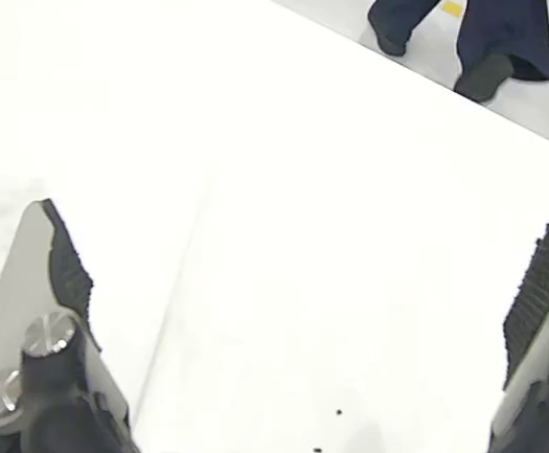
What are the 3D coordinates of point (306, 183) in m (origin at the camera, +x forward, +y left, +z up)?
(0.310, -0.023, 0.027)

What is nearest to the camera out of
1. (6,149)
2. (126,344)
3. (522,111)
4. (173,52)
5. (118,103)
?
(126,344)

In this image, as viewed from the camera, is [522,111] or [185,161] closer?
[185,161]

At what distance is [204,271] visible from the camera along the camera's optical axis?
0.266 meters

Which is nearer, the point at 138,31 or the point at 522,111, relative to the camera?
the point at 138,31

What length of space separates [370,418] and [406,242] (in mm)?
106

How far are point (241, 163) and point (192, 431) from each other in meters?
0.151

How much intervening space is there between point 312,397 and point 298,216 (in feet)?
0.330

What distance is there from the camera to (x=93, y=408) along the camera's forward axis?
7.8 cm

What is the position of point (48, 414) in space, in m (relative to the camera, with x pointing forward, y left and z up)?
(0.076, 0.033, -0.028)

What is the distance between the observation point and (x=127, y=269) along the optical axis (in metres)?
0.257

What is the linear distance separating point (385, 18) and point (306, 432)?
1453 millimetres

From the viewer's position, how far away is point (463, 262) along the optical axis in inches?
12.02

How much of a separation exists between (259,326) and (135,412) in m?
0.070

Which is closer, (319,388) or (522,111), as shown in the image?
(319,388)

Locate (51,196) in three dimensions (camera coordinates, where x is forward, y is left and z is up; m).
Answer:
(0.267, 0.117, 0.016)

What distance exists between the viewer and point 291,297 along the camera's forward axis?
270 mm

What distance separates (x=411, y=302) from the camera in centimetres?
28.4

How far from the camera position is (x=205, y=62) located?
0.346 meters

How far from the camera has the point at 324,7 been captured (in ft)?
5.460

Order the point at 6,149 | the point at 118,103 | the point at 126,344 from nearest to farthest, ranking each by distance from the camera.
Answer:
the point at 126,344 → the point at 6,149 → the point at 118,103

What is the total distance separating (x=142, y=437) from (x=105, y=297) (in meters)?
0.066

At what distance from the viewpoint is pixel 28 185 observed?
26.7cm
